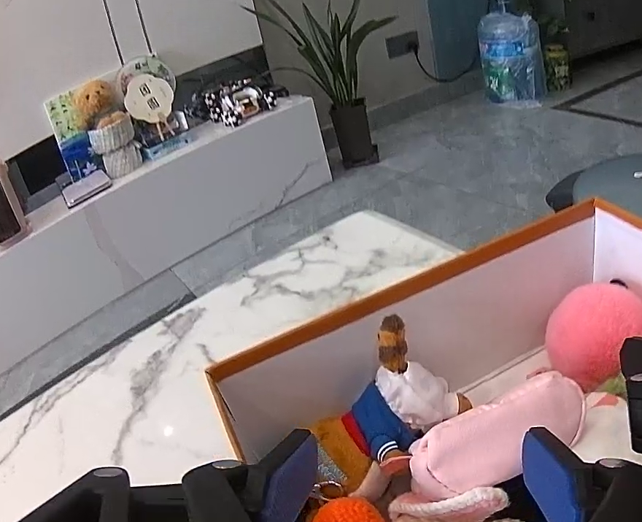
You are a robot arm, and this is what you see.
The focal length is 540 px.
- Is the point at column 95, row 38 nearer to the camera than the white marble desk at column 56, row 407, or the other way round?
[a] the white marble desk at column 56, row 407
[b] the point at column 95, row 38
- a
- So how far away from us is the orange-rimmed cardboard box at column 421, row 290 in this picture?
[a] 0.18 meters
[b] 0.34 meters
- b
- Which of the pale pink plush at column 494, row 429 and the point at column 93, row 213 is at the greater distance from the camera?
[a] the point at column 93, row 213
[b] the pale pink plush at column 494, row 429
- a
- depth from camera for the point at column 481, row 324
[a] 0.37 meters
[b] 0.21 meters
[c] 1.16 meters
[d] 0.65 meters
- a
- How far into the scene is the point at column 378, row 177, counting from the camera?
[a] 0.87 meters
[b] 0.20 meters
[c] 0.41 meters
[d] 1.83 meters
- d
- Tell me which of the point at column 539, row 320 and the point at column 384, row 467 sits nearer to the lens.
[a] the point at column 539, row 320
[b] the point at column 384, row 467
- b
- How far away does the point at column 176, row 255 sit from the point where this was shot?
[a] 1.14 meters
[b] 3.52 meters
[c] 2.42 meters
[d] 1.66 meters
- d
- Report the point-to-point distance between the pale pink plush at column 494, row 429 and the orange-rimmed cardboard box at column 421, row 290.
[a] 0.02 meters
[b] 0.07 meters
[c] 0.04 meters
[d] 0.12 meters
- d
